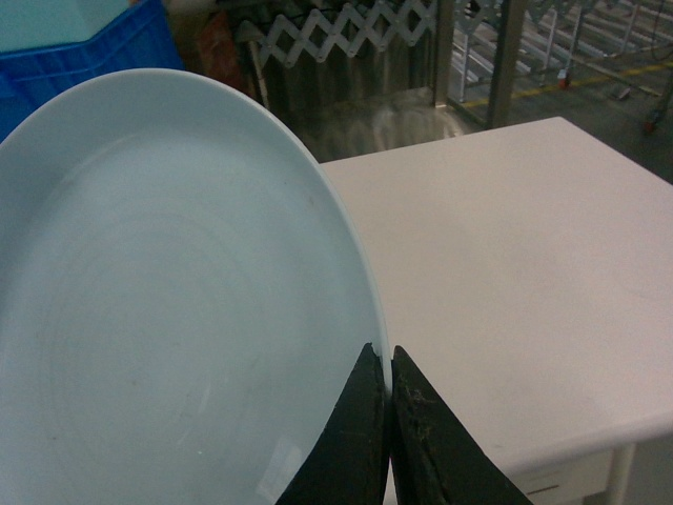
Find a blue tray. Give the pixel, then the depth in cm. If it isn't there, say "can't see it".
(118, 51), 58.3 centimeters

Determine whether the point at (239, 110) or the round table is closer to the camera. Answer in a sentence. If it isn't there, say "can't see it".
can't see it

